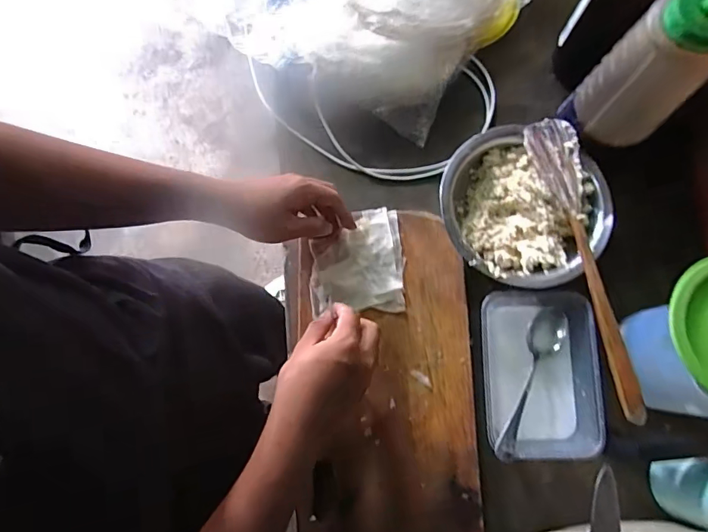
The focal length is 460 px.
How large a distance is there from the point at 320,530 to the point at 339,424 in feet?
0.347

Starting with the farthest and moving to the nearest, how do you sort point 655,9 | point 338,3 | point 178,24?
point 178,24
point 338,3
point 655,9

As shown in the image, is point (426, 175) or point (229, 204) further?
point (426, 175)

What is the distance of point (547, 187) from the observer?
51.9 cm

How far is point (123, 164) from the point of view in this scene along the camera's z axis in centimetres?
42.7

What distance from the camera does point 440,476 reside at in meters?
0.491

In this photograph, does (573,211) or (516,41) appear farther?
(516,41)

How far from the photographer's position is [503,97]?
0.613m

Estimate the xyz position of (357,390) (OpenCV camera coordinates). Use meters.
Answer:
(0.003, 0.111, 0.412)

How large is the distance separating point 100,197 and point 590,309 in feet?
1.652

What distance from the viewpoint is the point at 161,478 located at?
1.045 ft

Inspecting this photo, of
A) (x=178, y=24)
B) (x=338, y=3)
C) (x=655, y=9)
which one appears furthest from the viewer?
(x=178, y=24)

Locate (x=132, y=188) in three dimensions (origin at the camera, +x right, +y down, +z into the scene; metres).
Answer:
(-0.209, -0.073, 0.437)

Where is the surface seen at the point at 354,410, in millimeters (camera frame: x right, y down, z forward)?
(1, 157, 504)

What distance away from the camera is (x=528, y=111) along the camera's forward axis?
0.616 metres

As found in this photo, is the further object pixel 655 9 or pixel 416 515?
pixel 416 515

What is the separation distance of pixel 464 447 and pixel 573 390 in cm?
13.8

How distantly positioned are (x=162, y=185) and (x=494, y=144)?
1.222ft

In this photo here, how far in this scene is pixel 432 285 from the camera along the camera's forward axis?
1.736 feet

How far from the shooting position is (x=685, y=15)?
0.381 meters

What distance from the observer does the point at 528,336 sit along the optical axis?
0.529 m

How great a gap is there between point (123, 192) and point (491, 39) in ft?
1.588

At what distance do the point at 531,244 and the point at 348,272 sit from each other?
21.0cm
